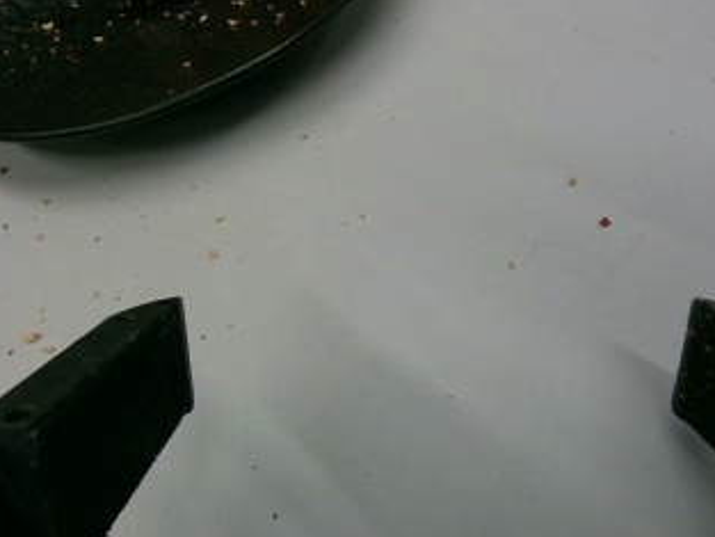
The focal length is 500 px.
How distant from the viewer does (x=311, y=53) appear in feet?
0.62

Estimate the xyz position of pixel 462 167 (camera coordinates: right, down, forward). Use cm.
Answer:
(3.1, -3.0, 14.4)

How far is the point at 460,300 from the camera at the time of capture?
0.12 meters

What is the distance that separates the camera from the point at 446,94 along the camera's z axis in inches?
6.38

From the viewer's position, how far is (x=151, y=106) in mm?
154

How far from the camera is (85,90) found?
0.18 m

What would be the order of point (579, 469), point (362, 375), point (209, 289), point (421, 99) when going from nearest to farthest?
point (579, 469) → point (362, 375) → point (209, 289) → point (421, 99)

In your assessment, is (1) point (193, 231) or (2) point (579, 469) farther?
(1) point (193, 231)

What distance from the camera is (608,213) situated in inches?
4.92

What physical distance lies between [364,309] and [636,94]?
10.5 centimetres

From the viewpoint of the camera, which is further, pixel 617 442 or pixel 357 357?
pixel 357 357

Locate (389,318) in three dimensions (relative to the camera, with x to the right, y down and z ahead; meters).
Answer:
(0.008, 0.013, 0.124)

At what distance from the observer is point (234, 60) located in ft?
0.55

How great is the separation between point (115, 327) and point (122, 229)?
98mm

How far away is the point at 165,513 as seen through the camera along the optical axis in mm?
111

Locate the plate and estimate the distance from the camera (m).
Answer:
[110, 65], 0.195 m

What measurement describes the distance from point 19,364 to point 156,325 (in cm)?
9.2
